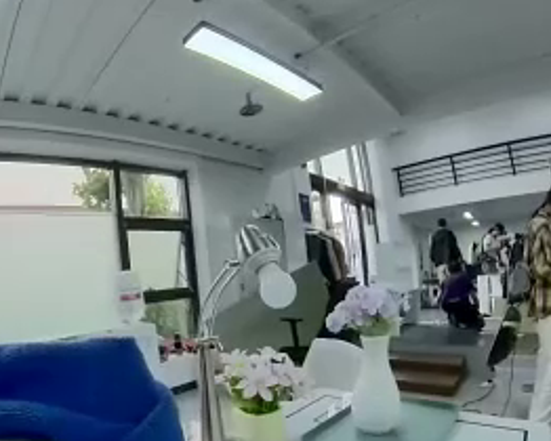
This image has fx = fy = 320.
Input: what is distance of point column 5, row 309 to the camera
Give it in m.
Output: The depth is 2.039m.
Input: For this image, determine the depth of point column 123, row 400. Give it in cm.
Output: It's about 11.2cm away.
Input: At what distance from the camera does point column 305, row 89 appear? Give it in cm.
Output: Roughly 254.6cm from the viewpoint.
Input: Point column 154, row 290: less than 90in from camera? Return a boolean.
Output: false
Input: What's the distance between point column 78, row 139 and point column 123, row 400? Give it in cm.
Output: It's about 326.7cm.
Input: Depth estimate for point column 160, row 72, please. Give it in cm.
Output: Roughly 252.6cm.
